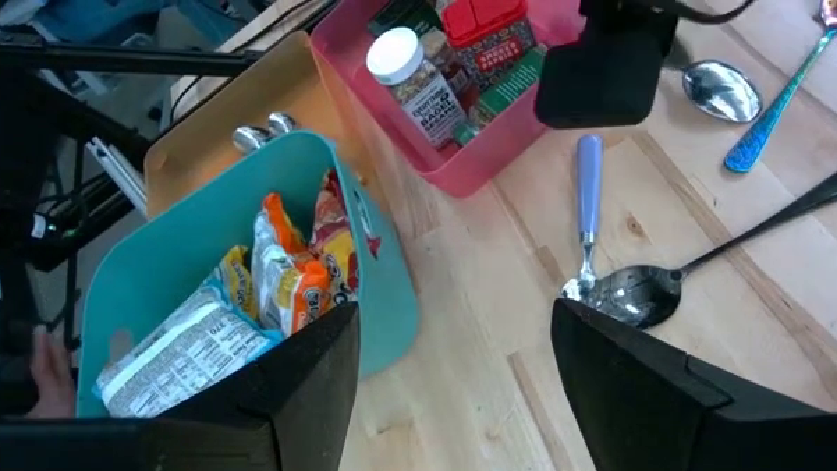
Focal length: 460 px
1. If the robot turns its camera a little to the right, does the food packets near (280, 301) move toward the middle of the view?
No
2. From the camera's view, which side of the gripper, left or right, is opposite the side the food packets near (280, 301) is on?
Right
